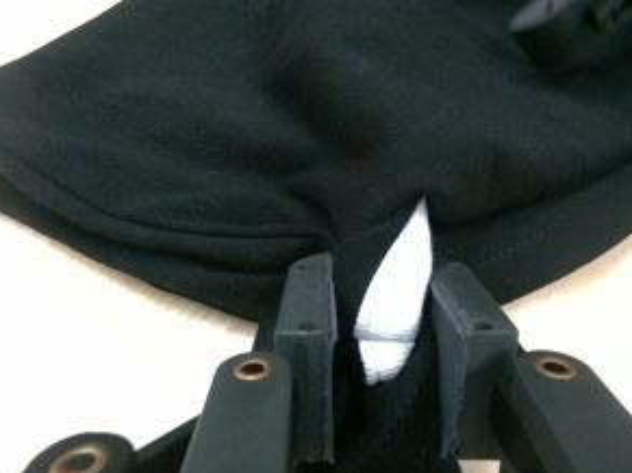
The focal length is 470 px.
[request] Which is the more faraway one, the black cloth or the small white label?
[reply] The black cloth
